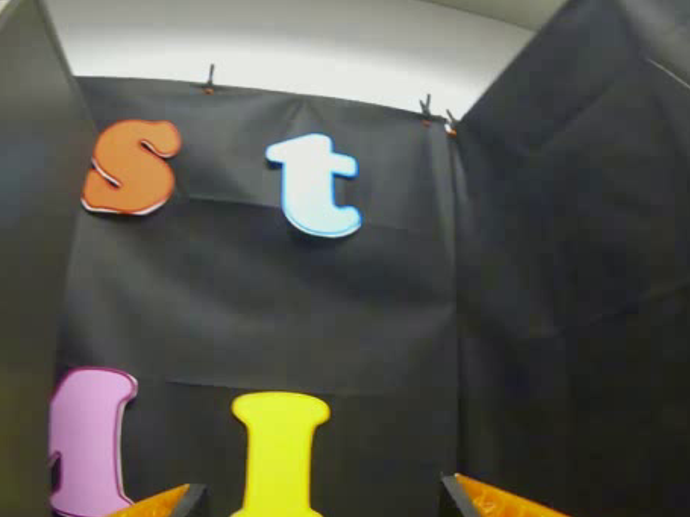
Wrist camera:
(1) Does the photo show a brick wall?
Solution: no
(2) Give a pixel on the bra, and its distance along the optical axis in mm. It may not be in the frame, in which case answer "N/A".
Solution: N/A
(3) distance camera the pale wall at (279, 34)
It may not be in the frame, in which case answer "N/A".
Solution: roughly 1210 mm
